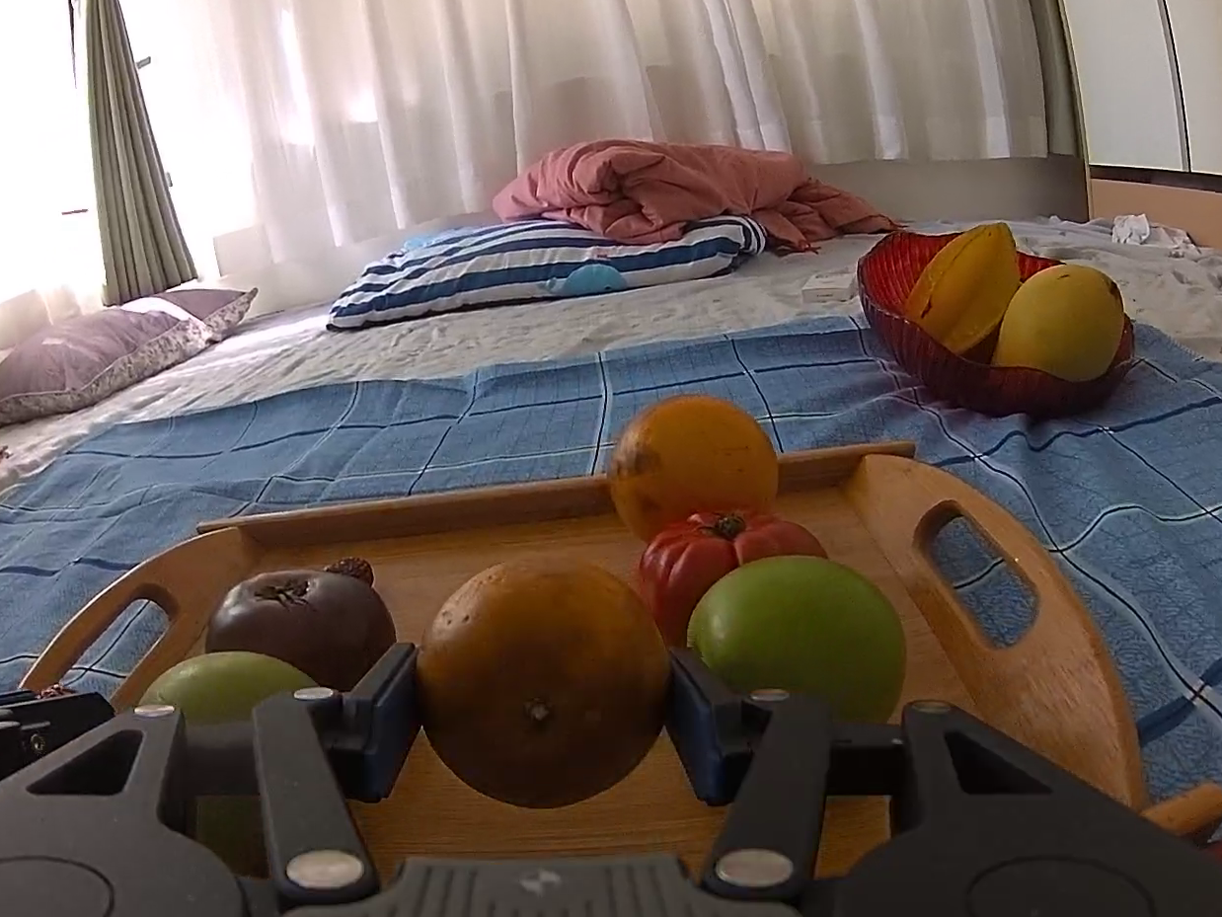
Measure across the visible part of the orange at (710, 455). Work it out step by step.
Actual size ≈ 6.5 cm
Endpoints: (609, 481), (770, 440)
Size in pixels = √((770 - 609)² + (481 - 440)²) = 166 px
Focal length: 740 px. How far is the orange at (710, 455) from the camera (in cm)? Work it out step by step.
Depth = focal length · actual size / size in pixels = 740 · 6.5 / 166 = 29.0 cm
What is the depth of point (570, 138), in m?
1.54
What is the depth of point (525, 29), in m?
1.43
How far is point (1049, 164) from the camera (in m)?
1.38
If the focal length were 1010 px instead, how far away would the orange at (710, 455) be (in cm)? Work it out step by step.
Depth = focal length · actual size / size in pixels = 1010 · 6.5 / 166 = 39.5 cm
